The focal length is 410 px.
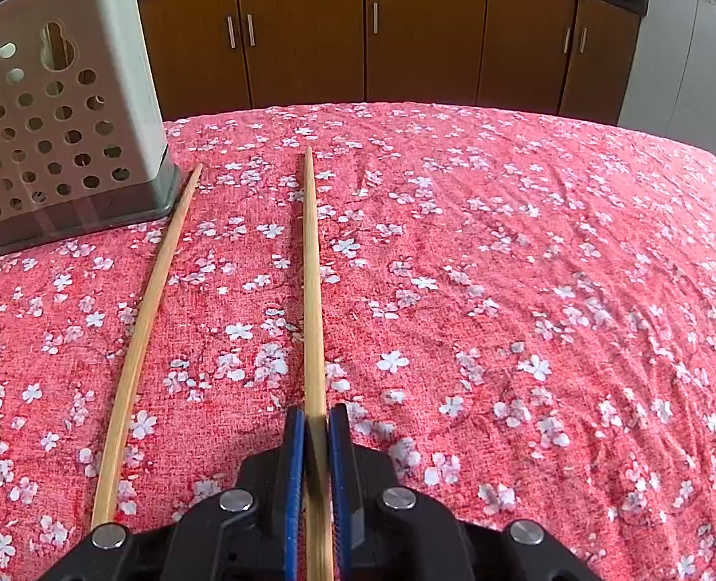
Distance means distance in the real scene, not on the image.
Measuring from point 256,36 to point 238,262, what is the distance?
117.6cm

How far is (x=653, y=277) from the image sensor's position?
0.186 meters

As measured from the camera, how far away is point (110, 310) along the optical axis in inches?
6.12

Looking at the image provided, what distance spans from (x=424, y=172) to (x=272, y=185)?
8.9 cm

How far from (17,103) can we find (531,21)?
1.519 metres

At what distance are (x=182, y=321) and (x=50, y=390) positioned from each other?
6.3 cm

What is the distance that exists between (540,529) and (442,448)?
5.7 cm

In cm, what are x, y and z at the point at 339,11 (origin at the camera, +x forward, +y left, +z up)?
(104.1, 3.2, 84.4)

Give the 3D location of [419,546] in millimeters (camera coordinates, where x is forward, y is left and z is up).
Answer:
(62, -12, -45)

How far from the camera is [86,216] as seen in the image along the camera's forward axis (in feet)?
0.621

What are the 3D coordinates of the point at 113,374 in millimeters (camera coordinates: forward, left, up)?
(133, 91, -31)

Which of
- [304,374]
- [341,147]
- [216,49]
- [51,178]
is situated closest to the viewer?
[304,374]

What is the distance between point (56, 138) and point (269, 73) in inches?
46.01

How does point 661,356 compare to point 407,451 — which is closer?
point 407,451

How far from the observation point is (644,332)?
0.156m

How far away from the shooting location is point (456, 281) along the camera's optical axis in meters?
0.174

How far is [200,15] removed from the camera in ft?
3.120

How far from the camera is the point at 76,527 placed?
0.092 metres

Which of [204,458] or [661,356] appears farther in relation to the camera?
[661,356]

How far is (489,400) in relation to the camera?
0.437 feet

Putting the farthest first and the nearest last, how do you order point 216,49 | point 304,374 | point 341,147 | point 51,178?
point 216,49 > point 341,147 > point 51,178 > point 304,374

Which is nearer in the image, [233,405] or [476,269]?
[233,405]

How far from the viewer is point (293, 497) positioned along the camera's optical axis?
7.7 cm
